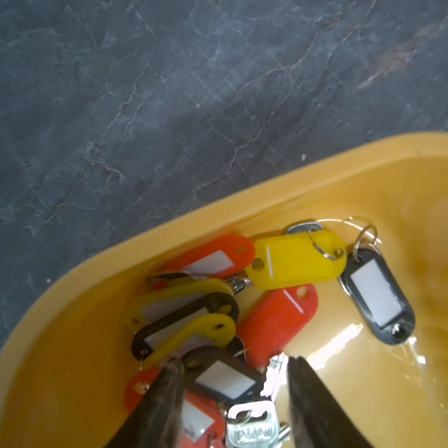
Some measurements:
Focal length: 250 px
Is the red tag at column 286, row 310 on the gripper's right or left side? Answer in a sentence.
Relative to my fingers, the red tag at column 286, row 310 is on my right.

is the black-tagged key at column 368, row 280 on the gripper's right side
yes

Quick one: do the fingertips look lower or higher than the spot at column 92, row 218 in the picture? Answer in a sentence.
The fingertips are lower in the picture.

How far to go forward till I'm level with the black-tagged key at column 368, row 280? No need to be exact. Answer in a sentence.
In the gripper's forward direction, the gap from the tips to the black-tagged key at column 368, row 280 measures 3 cm.

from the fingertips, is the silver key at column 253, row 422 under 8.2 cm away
yes

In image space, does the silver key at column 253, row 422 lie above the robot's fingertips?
No.

